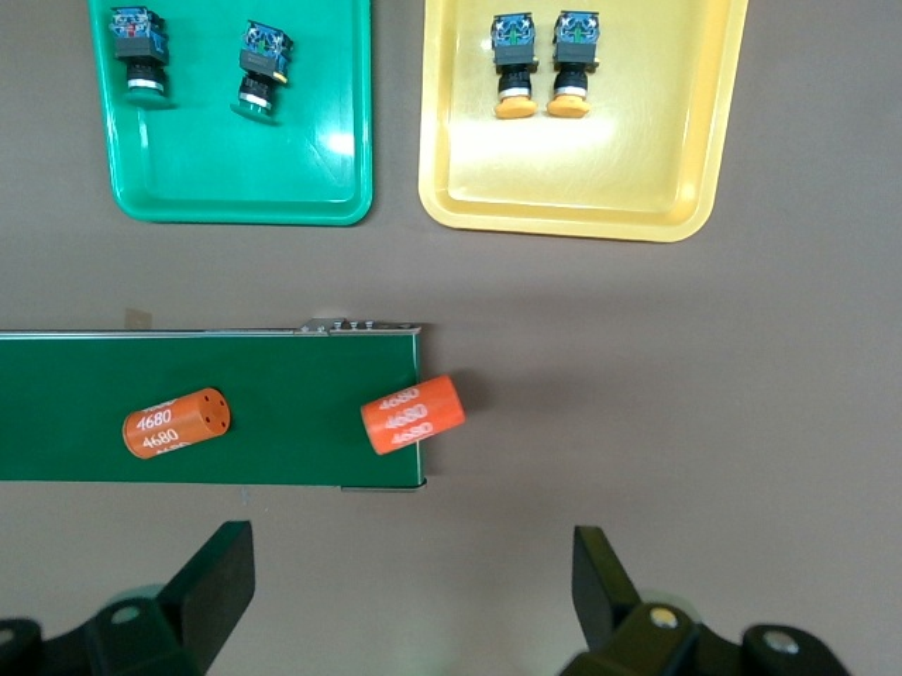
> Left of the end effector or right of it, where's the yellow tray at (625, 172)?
right
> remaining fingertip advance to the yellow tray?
367 millimeters
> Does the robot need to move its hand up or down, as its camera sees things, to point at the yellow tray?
up
